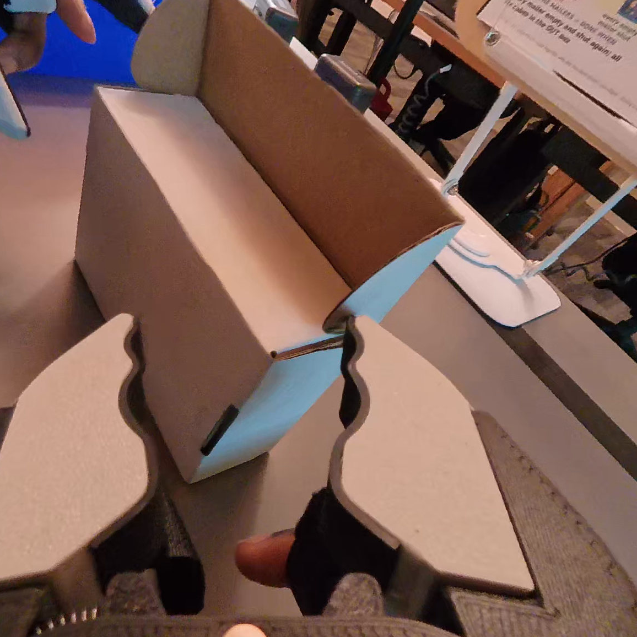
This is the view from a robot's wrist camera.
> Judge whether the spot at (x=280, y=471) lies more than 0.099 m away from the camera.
yes
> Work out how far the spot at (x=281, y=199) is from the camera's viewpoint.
about 0.187 m
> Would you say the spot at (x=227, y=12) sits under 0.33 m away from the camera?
yes
